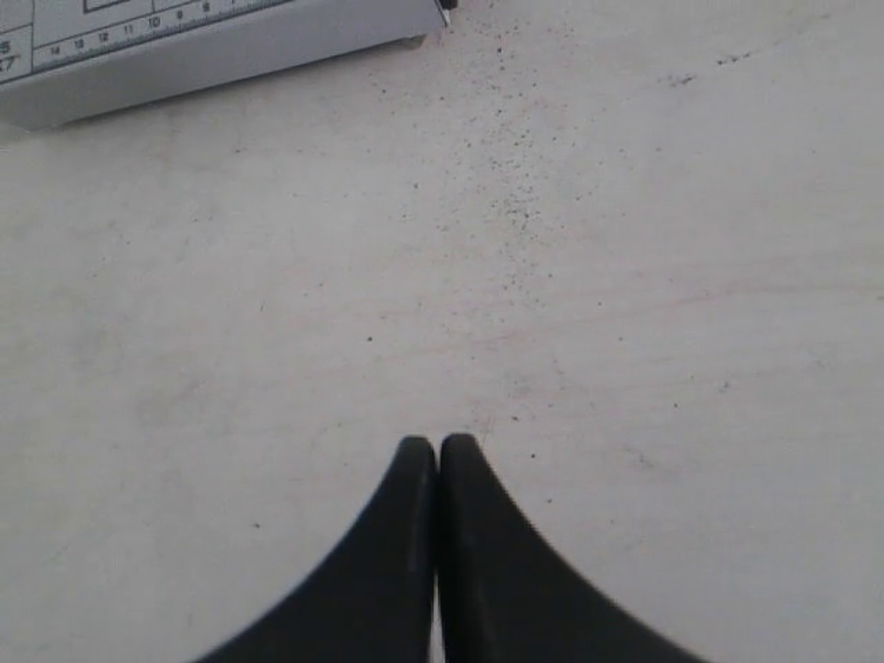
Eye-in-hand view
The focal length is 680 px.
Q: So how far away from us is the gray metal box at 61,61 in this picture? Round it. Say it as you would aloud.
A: Twenty-four centimetres.
